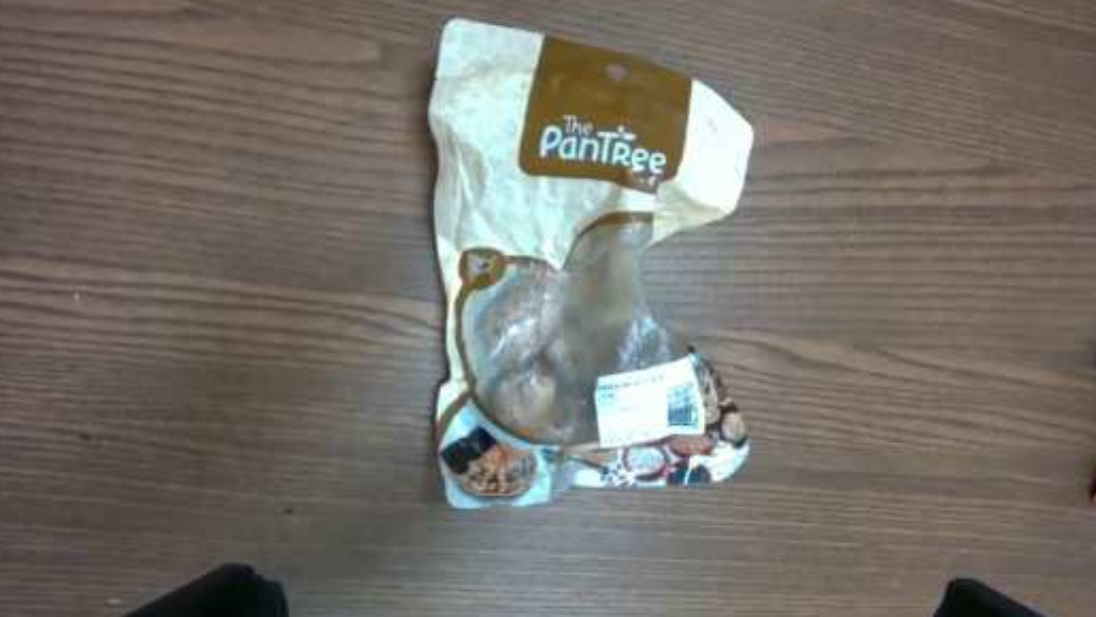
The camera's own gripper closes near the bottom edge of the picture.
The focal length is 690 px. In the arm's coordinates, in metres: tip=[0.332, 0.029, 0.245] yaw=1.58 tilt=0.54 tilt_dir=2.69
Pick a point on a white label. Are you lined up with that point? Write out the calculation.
White label: at (648, 401)
Spot straight below the gripper: (470, 448)
Offset right in the picture ≈ 0.075 m
Offset up in the picture ≈ 0.023 m
Picture right, in the arm's axes = (cos(yaw), sin(yaw)) = (cos(1.58), sin(1.58)) = (-0.009, 1.000)
Picture up, in the arm's axes = (-sin(yaw), cos(yaw)) = (-1.000, -0.009)
Move = offset right × picture right + offset up × picture up = 0.075 × (-0.009, 1.000) + 0.023 × (-1.000, -0.009) = (-0.024, 0.075) m
New position = tip + move = (0.332, 0.029) + (-0.024, 0.075) = (0.308, 0.104) m
Distance to move = √((-0.024)² + 0.075²) = 0.079 m
Lined up (within 0.02 m)? 0.079 ≥ 0.02, so no
